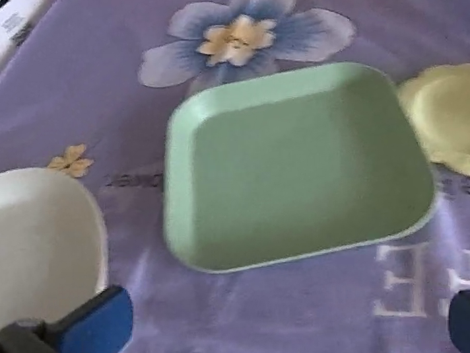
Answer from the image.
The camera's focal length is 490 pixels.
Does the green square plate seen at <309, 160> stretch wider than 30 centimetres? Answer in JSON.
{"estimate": false}
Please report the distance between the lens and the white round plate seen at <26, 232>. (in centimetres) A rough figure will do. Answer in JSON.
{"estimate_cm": 27}
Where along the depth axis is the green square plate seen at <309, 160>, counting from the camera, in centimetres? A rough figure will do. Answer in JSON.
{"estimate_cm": 28}
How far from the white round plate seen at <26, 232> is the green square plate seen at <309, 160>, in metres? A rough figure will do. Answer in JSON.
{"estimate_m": 0.18}
